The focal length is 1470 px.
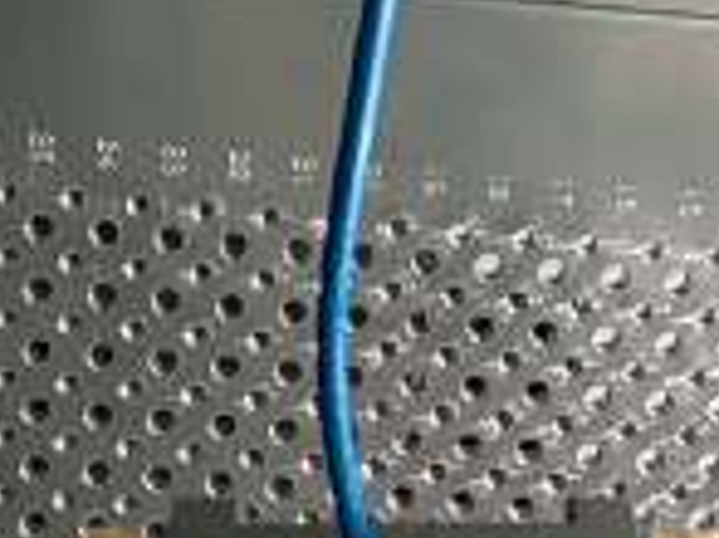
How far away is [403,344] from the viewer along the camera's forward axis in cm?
46.6

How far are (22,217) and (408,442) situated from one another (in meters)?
0.14

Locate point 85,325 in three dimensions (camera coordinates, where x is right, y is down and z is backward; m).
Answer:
(-0.086, 0.018, -0.464)

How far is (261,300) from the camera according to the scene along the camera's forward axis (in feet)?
1.52

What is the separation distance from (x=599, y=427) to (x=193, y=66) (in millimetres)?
171

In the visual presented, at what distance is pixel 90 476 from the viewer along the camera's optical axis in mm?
479

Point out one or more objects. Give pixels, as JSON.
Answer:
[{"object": "thin blue cable", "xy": [344, 237]}]

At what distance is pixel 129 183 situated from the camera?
0.45m

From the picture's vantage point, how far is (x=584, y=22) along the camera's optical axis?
44.2 centimetres

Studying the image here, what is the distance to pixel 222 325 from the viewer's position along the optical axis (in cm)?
46.4

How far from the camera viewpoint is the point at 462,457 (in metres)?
0.48

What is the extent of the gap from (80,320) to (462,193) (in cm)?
12.6

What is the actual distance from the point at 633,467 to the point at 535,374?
0.05m

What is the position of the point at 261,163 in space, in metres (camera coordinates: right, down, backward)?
(-0.030, -0.032, -0.452)

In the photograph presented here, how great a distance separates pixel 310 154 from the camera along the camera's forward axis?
0.45 meters
